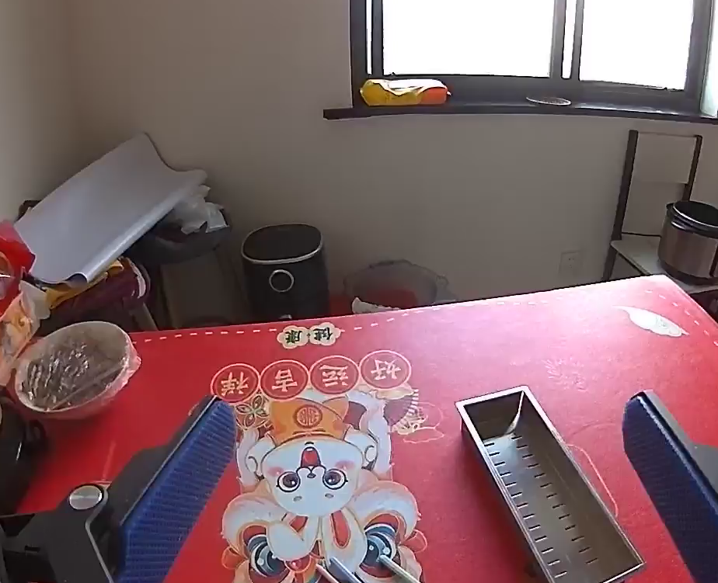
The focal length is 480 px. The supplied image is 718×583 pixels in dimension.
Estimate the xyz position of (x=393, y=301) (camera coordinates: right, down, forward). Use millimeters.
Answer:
(105, 31, 1457)

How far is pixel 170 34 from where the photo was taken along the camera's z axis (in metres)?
1.139

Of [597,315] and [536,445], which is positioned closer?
[536,445]

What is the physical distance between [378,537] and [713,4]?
2064 millimetres

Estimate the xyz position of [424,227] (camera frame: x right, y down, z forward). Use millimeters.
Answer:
(209, -204, 1514)

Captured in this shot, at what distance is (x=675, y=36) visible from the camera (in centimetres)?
135.2

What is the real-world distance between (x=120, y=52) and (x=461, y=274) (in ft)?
4.339

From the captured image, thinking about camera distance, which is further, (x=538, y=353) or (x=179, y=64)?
(x=179, y=64)

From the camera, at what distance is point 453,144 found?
137.9 cm

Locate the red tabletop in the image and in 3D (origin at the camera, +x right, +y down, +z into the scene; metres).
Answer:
(584, 349), at (0.346, 0.095, 0.679)

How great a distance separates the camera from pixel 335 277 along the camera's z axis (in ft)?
5.142

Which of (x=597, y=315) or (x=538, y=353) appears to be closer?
(x=538, y=353)

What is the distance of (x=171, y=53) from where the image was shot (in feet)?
3.831

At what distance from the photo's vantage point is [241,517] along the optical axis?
0.486 m

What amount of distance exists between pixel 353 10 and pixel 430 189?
598 mm

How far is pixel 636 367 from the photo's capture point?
631mm

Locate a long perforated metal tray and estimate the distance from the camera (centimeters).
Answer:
[546,496], 47.4 centimeters

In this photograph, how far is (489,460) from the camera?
484 mm

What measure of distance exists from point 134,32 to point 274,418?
45.57 inches
